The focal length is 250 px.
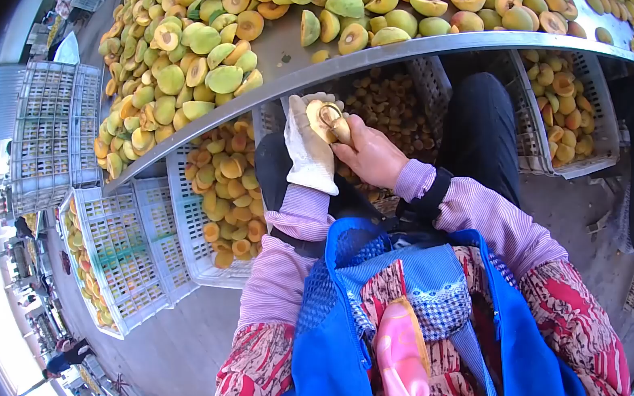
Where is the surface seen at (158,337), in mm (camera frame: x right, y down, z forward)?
(-1229, 1025, 1373)

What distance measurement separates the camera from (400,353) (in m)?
0.150

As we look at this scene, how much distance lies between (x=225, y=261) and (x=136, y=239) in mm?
367

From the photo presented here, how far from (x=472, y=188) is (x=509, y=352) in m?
0.190

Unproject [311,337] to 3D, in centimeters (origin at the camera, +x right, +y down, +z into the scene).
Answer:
(-0.7, 12.3, 19.4)

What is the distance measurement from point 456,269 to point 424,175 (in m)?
0.116

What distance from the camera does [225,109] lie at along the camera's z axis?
0.375 m

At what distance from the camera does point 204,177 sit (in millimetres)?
706

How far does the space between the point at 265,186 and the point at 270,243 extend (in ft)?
0.326

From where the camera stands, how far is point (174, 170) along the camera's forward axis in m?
0.678

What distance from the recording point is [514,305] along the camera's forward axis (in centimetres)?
14.2

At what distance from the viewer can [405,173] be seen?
268 millimetres

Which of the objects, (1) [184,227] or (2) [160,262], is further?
(2) [160,262]

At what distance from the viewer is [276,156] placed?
0.349 metres

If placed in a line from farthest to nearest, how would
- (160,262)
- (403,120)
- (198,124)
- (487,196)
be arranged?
(160,262), (403,120), (198,124), (487,196)

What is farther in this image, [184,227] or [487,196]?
[184,227]

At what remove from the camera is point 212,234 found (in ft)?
2.573

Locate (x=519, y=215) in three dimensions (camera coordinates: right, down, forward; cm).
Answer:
(23.8, 1.8, 22.1)

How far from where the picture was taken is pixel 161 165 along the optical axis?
3.076 feet

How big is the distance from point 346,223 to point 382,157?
0.331ft

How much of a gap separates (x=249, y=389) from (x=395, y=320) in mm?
132

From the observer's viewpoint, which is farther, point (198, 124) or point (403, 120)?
point (403, 120)

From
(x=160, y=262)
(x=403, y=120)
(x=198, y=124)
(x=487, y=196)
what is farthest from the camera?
(x=160, y=262)
